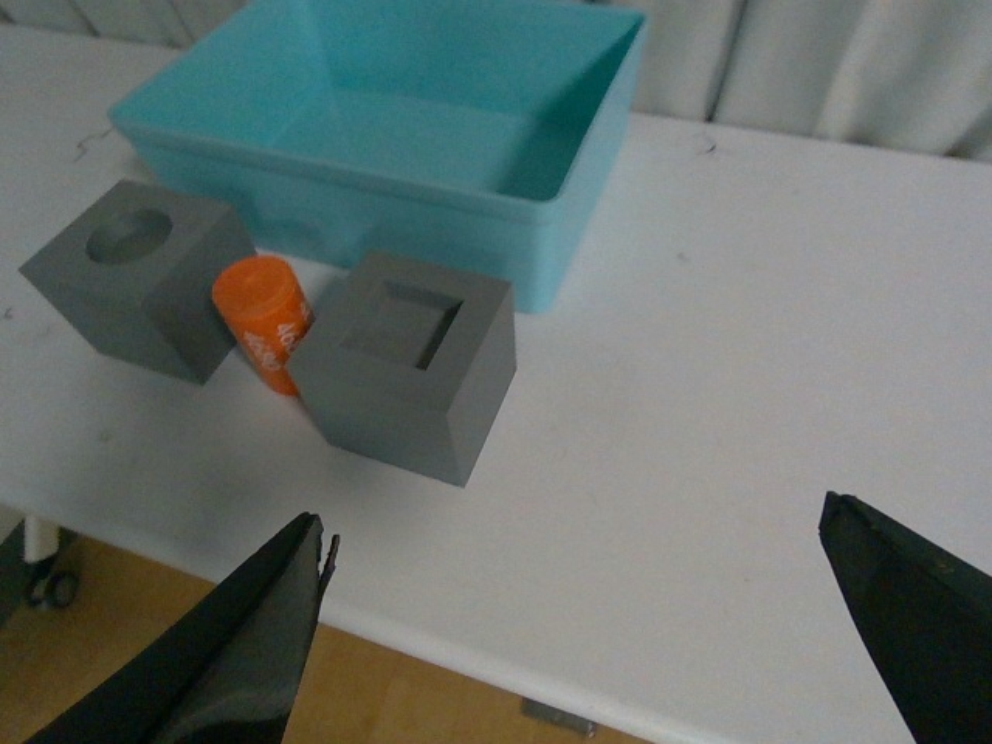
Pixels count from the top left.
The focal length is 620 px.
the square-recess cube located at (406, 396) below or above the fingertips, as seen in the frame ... above
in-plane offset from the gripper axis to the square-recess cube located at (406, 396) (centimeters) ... left: 5, then down: 8
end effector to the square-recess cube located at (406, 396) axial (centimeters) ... 17
